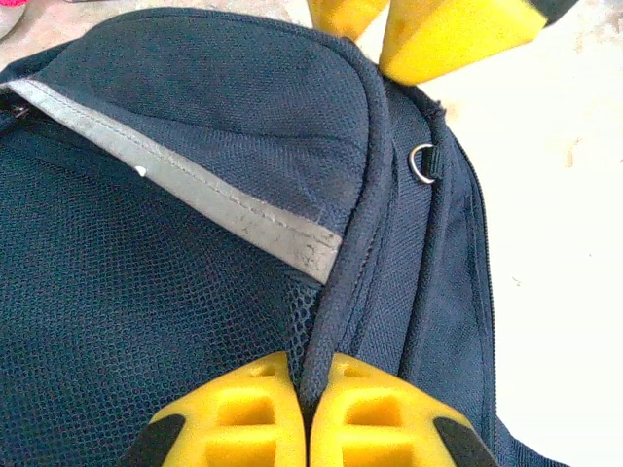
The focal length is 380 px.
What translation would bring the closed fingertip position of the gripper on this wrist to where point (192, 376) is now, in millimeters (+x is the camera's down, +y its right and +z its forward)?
(9, -35, 23)

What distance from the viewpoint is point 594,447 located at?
190mm

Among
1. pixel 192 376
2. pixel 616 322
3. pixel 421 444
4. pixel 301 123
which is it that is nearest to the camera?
pixel 421 444

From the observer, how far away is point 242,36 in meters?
0.106

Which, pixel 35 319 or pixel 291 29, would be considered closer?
pixel 291 29

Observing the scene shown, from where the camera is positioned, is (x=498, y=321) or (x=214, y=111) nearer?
(x=214, y=111)

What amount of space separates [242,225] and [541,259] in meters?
0.218

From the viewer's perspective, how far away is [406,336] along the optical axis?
11.7 centimetres

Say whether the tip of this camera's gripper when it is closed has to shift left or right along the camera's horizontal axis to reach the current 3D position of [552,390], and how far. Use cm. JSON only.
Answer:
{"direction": "right", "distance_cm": 13.1}

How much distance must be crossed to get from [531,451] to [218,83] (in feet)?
0.700

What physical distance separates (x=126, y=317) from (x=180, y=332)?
0.072 feet

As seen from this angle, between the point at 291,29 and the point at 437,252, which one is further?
the point at 437,252

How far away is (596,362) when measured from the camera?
0.207m

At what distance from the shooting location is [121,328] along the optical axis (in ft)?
0.421

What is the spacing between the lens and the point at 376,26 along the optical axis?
1.084 ft

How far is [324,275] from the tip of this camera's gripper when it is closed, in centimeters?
3.1

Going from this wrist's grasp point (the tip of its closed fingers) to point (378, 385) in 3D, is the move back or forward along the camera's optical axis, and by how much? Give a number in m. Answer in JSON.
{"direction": "back", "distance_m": 0.020}

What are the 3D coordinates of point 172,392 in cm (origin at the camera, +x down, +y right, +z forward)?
(4.8, -4.1, 11.7)

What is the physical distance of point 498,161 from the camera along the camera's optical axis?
26.6 cm

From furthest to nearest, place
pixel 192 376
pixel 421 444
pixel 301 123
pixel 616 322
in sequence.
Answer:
pixel 616 322, pixel 192 376, pixel 301 123, pixel 421 444

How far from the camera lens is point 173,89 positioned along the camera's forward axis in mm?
115

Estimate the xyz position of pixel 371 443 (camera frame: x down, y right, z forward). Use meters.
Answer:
(0.032, 0.010, 0.058)

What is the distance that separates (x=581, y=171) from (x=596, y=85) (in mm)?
89

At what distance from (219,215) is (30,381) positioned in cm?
9.5

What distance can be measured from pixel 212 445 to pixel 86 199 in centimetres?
13.4

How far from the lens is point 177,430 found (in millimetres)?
60

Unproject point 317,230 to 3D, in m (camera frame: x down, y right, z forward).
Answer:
(-0.001, 0.003, 0.079)
